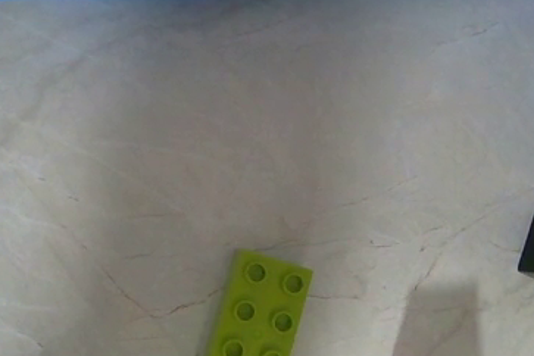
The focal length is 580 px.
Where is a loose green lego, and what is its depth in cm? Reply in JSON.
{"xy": [255, 330], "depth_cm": 23.2}
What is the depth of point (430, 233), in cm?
26.9
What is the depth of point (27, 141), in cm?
24.4
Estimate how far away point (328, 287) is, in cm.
25.9
